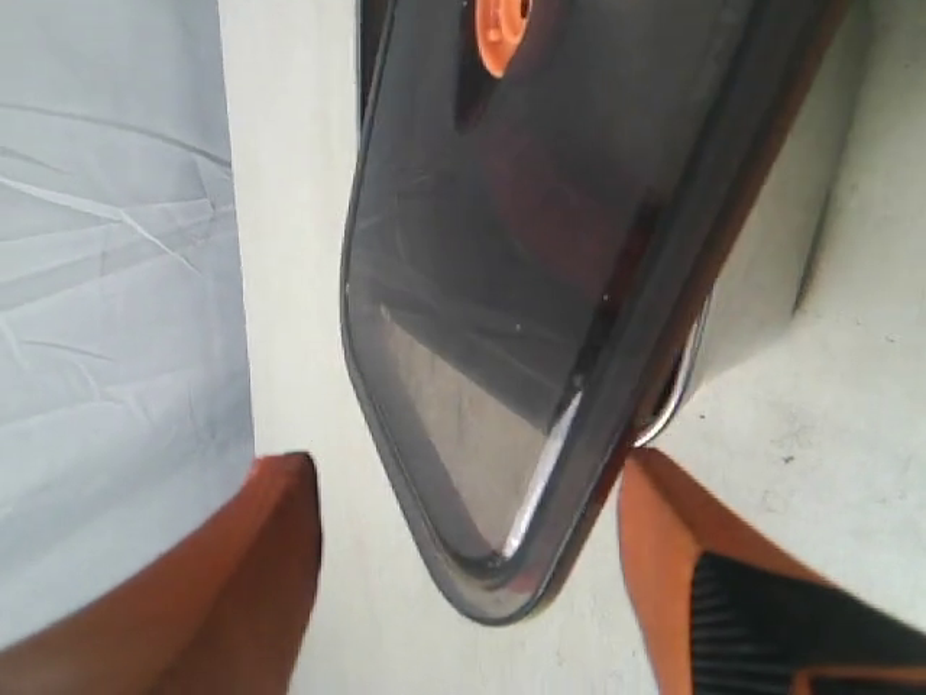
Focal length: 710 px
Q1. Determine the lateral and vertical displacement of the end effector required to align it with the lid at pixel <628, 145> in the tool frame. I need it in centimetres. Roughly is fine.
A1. It's 3 cm right and 6 cm up.

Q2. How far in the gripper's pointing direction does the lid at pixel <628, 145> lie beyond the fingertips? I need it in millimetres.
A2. Something like 20 mm.

